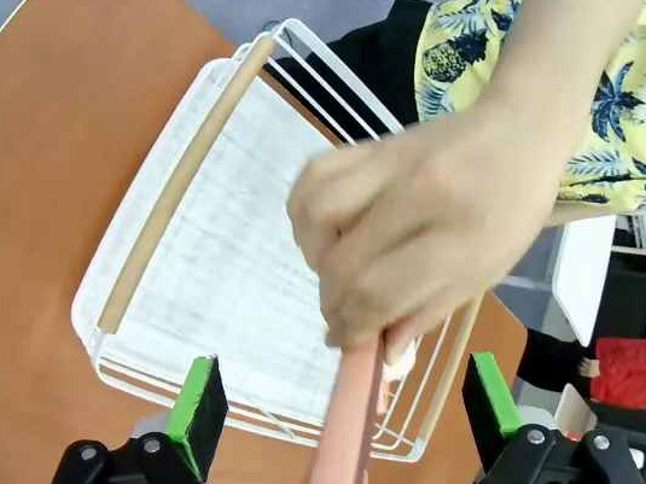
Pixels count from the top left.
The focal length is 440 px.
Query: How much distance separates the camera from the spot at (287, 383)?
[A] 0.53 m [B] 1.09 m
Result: [A] 0.53 m
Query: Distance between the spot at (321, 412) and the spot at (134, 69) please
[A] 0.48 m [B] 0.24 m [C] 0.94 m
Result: [A] 0.48 m
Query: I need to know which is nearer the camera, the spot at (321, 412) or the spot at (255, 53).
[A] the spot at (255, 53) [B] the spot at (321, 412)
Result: [A] the spot at (255, 53)
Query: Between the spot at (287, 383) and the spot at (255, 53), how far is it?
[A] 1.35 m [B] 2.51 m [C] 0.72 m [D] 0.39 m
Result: [D] 0.39 m
